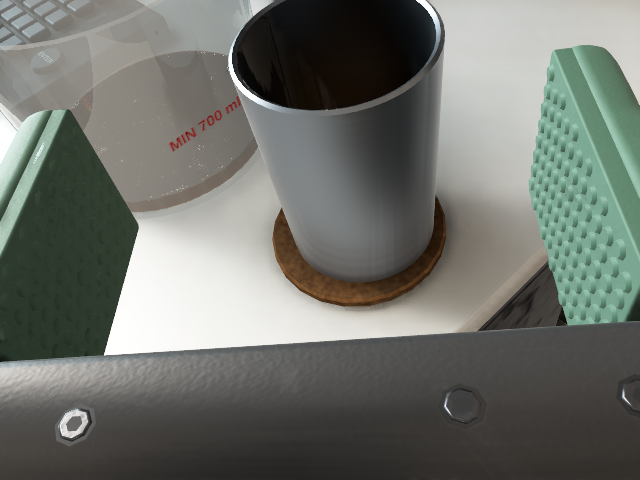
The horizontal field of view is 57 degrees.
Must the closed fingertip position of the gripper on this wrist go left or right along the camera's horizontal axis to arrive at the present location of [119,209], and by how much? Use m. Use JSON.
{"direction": "left", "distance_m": 0.046}

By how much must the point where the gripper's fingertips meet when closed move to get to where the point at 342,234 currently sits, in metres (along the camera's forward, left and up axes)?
(0.122, -0.011, -0.017)

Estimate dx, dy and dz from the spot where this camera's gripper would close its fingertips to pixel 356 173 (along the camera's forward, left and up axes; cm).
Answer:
(8.9, -1.5, 0.5)

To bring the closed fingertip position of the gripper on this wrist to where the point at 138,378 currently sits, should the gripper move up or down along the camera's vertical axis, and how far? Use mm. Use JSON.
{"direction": "down", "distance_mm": 36}

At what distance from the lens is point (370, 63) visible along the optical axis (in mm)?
266

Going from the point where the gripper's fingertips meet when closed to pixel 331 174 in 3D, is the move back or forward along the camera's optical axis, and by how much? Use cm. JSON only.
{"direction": "forward", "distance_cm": 9.0}

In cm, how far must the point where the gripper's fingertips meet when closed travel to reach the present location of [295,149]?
8.5

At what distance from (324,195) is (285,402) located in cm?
17.0

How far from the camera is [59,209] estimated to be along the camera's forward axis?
115 mm

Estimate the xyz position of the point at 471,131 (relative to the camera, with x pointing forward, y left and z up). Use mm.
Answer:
(340, -87, 62)

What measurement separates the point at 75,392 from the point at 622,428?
60mm

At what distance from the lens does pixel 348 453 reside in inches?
2.38

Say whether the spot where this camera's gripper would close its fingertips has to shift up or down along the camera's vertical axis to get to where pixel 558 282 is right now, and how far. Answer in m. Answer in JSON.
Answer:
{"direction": "down", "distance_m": 0.028}

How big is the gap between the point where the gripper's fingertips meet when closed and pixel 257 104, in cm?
8.2

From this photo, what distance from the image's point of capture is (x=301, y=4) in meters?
0.243

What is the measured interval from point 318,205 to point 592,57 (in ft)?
0.471

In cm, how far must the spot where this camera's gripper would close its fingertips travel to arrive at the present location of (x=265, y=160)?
11.5

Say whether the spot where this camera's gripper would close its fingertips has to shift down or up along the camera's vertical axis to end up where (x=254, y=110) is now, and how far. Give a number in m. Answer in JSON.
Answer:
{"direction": "up", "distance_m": 0.026}

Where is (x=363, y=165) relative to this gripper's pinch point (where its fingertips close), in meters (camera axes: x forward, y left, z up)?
(0.086, -0.017, 0.008)

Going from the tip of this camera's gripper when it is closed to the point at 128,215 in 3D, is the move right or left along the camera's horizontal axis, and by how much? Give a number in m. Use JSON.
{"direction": "left", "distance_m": 0.045}
